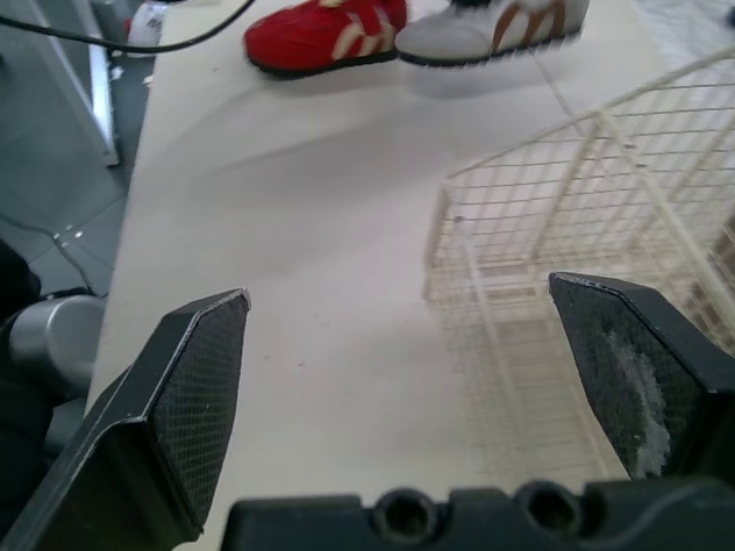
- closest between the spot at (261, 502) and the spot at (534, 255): the spot at (261, 502)
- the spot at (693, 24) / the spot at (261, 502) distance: 706 millimetres
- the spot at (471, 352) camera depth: 281 millimetres
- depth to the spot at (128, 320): 289 millimetres
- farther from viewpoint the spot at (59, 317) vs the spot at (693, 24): the spot at (693, 24)
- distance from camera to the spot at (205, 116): 400 millimetres
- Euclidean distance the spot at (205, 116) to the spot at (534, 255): 303 millimetres
